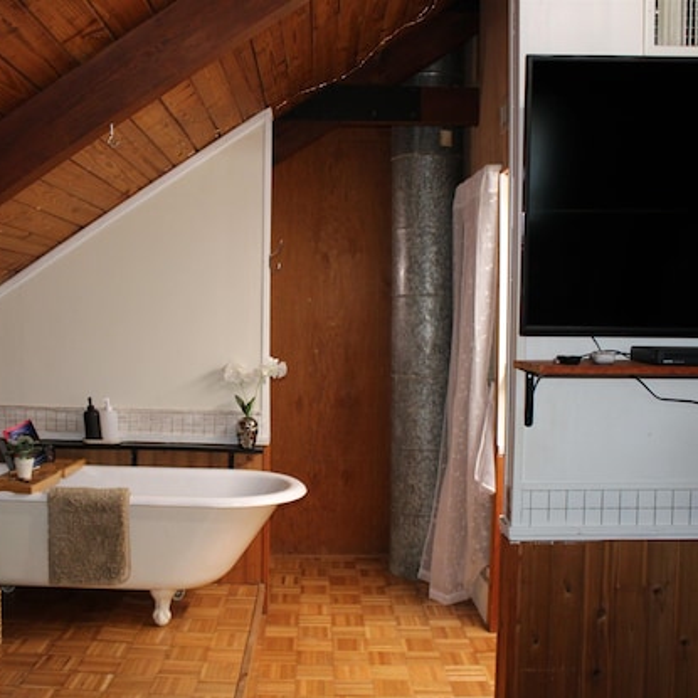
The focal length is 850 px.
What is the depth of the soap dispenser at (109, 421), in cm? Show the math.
Edge pixels: (107, 398), (111, 443)
Actual size ≈ 20.8 cm
Size in the image = √((111 - 107)² + (443 - 398)²) = 45 px
Distance from the camera = focal length × actual size / size in the image = 850 × 20.8 / 45 = 392.9 cm
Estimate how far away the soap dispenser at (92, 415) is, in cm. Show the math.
Edge pixels: (89, 396), (93, 440)
Actual size ≈ 20.4 cm
Size in the image = √((93 - 89)² + (440 - 396)²) = 44 px
Distance from the camera = focal length × actual size / size in the image = 850 × 20.4 / 44 = 394.1 cm
